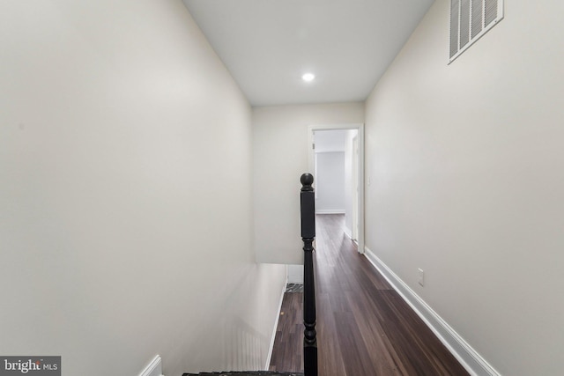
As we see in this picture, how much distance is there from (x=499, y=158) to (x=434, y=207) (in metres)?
0.60

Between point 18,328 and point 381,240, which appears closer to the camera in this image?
point 18,328

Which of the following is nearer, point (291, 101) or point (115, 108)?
point (115, 108)

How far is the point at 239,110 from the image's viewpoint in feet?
9.33

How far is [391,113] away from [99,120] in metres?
2.54

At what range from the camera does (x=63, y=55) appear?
699 mm

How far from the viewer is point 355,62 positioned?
7.54 feet

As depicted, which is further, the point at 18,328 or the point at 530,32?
the point at 530,32

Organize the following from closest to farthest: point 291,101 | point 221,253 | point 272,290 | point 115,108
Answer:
1. point 115,108
2. point 221,253
3. point 291,101
4. point 272,290

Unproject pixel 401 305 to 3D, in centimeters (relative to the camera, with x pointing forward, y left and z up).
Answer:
(195, -110, -108)

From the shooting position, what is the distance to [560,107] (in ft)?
2.67

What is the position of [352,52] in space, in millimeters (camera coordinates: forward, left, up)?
(2104, -696, 1348)

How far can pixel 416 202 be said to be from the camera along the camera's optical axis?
1.84m

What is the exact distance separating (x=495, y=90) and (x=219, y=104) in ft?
6.77

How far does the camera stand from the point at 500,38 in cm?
105

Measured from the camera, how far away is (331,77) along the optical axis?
102 inches

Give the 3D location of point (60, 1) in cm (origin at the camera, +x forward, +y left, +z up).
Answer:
(69, 73, 61)

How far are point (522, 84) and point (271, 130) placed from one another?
292 centimetres

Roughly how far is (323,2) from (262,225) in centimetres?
294

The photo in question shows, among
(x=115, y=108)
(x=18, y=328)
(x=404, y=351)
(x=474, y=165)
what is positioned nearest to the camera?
(x=18, y=328)

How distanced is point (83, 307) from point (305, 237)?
2.98 ft

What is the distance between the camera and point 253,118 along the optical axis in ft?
11.7

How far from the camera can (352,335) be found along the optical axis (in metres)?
1.64
